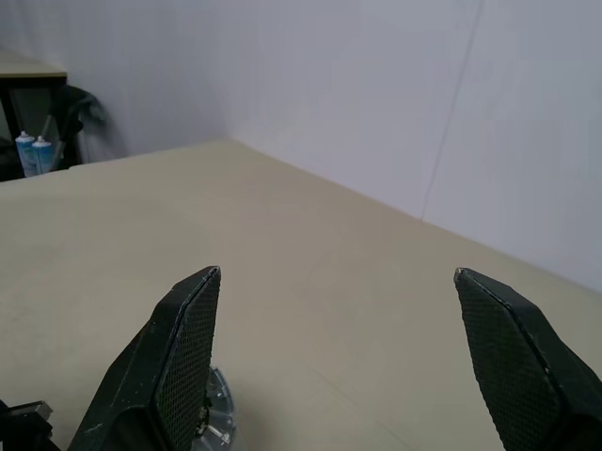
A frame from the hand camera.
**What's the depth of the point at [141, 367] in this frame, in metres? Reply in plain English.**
Seen from the camera, the point at [141, 367] lies at a depth of 0.067 metres.

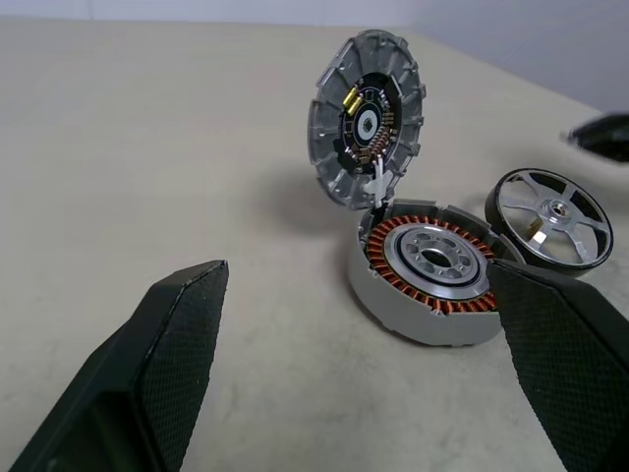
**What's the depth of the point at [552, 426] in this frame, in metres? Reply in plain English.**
Seen from the camera, the point at [552, 426] lies at a depth of 0.072 metres.

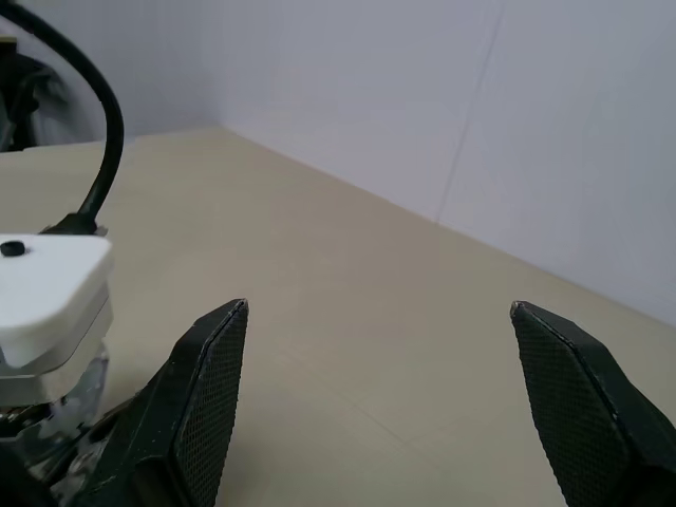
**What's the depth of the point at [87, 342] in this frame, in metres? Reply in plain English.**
Seen from the camera, the point at [87, 342] lies at a depth of 0.138 metres.

